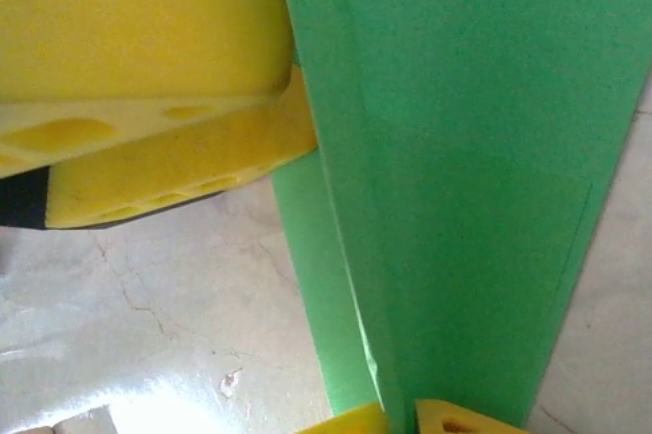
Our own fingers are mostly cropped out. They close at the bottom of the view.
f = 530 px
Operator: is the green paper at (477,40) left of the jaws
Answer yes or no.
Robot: no
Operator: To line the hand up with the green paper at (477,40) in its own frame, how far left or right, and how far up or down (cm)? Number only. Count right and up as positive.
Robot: 1.3, 6.2
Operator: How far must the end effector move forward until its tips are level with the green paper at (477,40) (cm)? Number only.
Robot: 2.9
